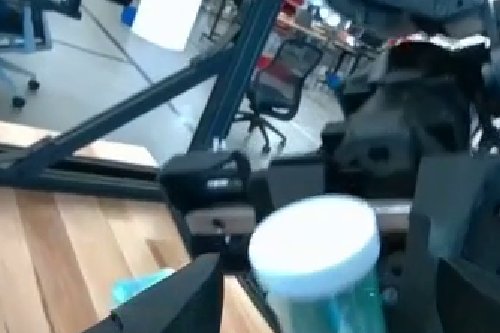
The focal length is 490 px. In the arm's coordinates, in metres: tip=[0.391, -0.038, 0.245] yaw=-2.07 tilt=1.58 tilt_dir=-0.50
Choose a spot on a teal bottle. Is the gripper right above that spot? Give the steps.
Teal bottle: pixel (340, 318)
Spot straight below the gripper: (339, 279)
Offset right in the image ~ 0.000 m
Offset up in the image ~ -0.011 m
Image right, in the arm's axes = (cos(yaw), sin(yaw)) = (cos(-2.07), sin(-2.07)) = (-0.479, -0.878)
Image up, in the arm's axes = (-sin(yaw), cos(yaw)) = (0.878, -0.479)
Move = offset right * image right + offset up * image up = 0.000 * (-0.479, -0.878) + (-0.011) * (0.878, -0.479) = (-0.010, 0.005) m
Target = tip + move = (0.391, -0.038) + (-0.010, 0.005) = (0.381, -0.033) m
Length of the move = sqrt((-0.010)**2 + 0.005**2) = 0.011 m
Lined up (within 0.02 m)? 0.011 < 0.02, so yes
